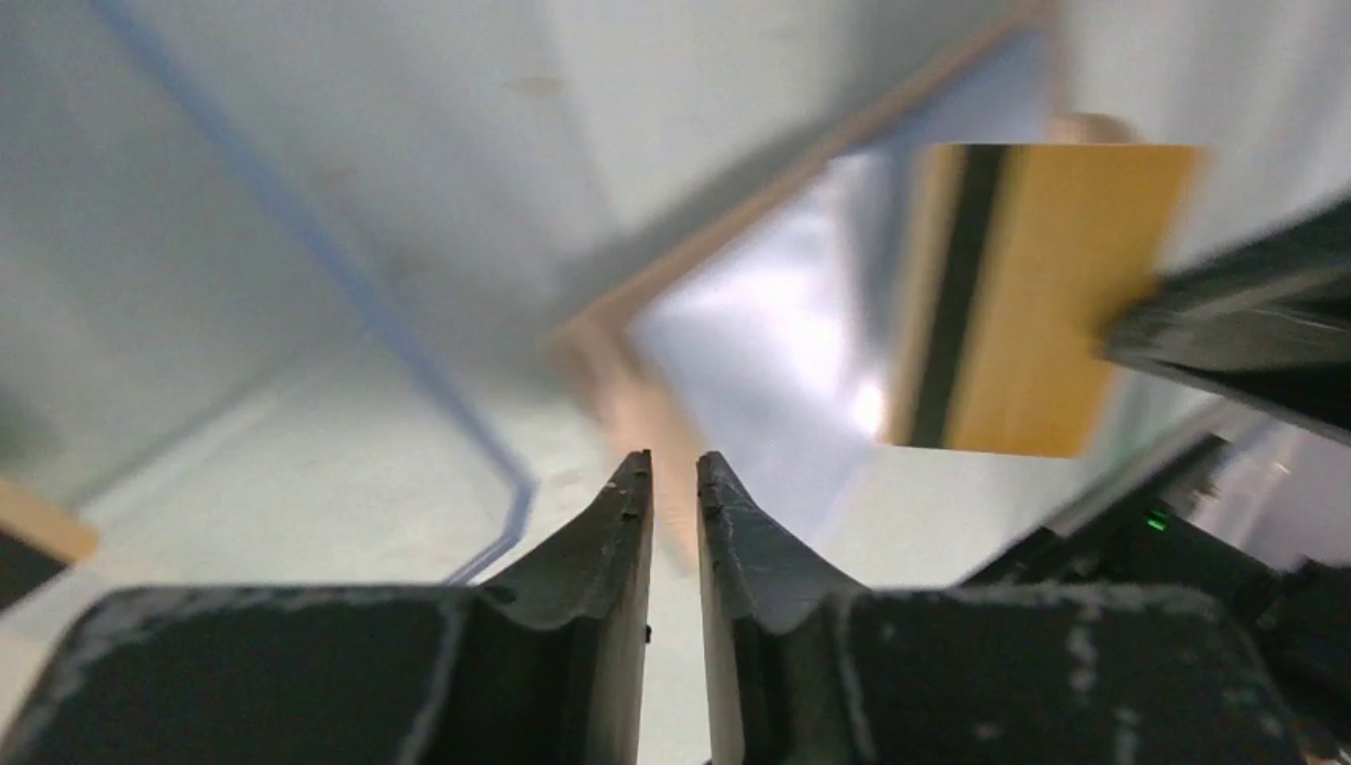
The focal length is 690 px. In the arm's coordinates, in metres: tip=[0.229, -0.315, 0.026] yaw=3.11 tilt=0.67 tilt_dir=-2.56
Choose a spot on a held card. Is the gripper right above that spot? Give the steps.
Held card: at (1052, 303)
Where the gripper would land: (631, 432)
Offset right in the picture ≈ 0.087 m
Offset up in the picture ≈ 0.029 m
Picture right, in the arm's axes = (cos(yaw), sin(yaw)) = (cos(3.11), sin(3.11)) = (-1.000, 0.032)
Picture up, in the arm's axes = (-sin(yaw), cos(yaw)) = (-0.032, -1.000)
Move = offset right · picture right + offset up · picture up = 0.087 · (-1.000, 0.032) + 0.029 · (-0.032, -1.000) = (-0.088, -0.026) m
New position = tip + move = (0.229, -0.315) + (-0.088, -0.026) = (0.141, -0.341) m
Distance to move = √((-0.088)² + (-0.026)²) = 0.092 m
Lined up (within 0.02 m)? 0.092 ≥ 0.02, so no
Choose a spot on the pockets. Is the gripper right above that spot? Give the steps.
Pockets: at (765, 343)
Where the gripper would land: (631, 432)
Offset right in the picture ≈ 0.039 m
Offset up in the picture ≈ 0.013 m
Picture right, in the arm's axes = (cos(yaw), sin(yaw)) = (cos(3.11), sin(3.11)) = (-1.000, 0.032)
Picture up, in the arm's axes = (-sin(yaw), cos(yaw)) = (-0.032, -1.000)
Move = offset right · picture right + offset up · picture up = 0.039 · (-1.000, 0.032) + 0.013 · (-0.032, -1.000) = (-0.039, -0.012) m
New position = tip + move = (0.229, -0.315) + (-0.039, -0.012) = (0.190, -0.327) m
Distance to move = √((-0.039)² + (-0.012)²) = 0.041 m
Lined up (within 0.02 m)? 0.041 ≥ 0.02, so no
